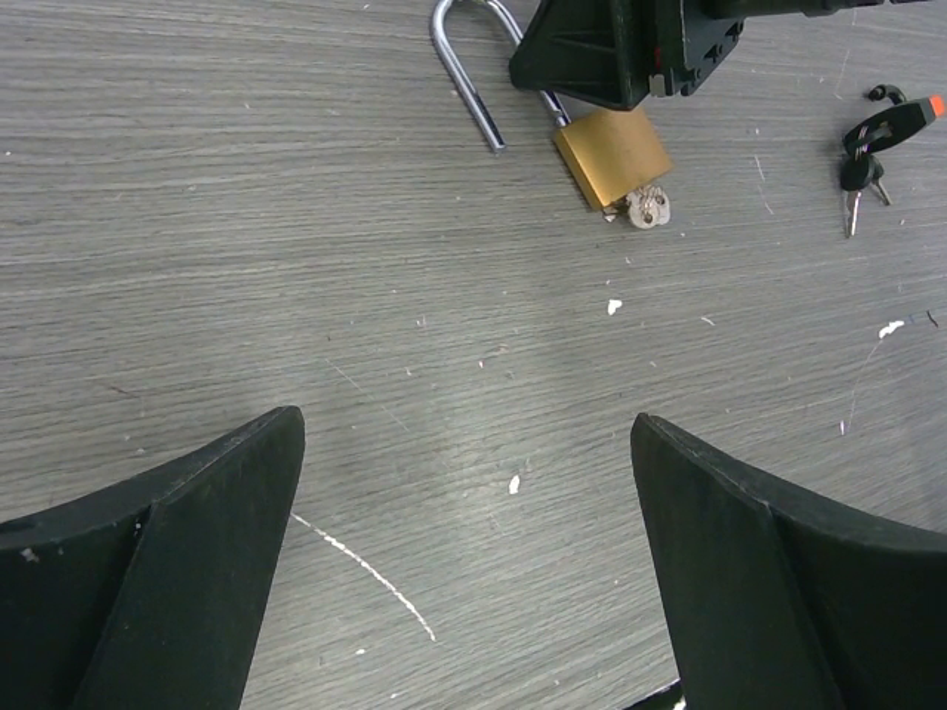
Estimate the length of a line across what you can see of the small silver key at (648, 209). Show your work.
Real span ≈ 2.1 cm
Edge pixels: (642, 188), (653, 226)
Span in the image = √((653 - 642)² + (226 - 188)²) = 40 px
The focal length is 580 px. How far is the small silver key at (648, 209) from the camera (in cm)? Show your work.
Depth = focal length × real span / span in the image = 580 × 2.1 / 40 = 30.4 cm
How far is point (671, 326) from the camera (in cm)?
31.4
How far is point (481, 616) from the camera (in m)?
0.249
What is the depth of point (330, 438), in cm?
23.3
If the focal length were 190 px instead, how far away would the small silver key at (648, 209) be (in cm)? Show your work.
Depth = focal length × real span / span in the image = 190 × 2.1 / 40 = 10.0 cm
